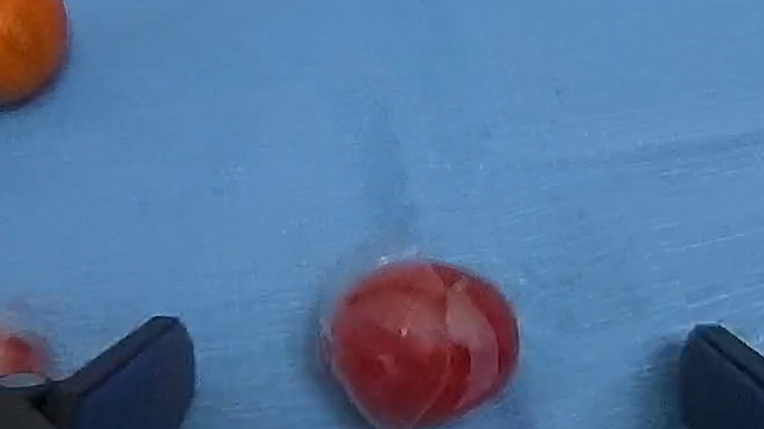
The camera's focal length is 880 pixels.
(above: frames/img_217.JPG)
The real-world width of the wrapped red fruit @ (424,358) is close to 3 cm.
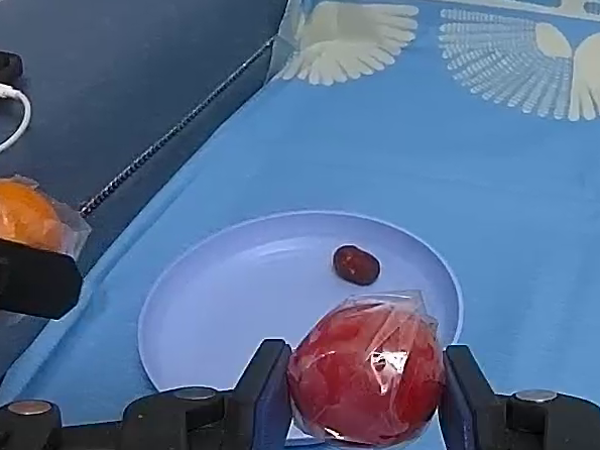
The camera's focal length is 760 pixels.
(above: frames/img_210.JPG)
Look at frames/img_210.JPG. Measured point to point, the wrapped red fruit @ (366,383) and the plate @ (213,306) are 38 cm apart.
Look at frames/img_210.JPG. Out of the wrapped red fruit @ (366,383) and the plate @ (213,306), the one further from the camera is the plate.
